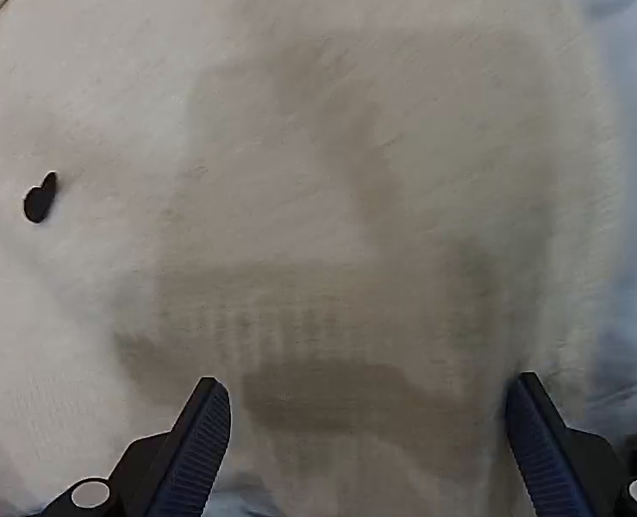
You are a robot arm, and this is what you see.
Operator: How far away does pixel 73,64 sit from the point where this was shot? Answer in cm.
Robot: 19.7 cm
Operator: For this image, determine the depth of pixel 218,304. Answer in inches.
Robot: 5.9 in
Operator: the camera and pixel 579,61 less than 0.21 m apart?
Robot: yep
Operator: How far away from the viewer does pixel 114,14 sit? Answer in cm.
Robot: 18.4 cm
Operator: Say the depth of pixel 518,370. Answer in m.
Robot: 0.112 m
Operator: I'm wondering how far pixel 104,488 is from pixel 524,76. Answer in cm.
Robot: 12.0 cm
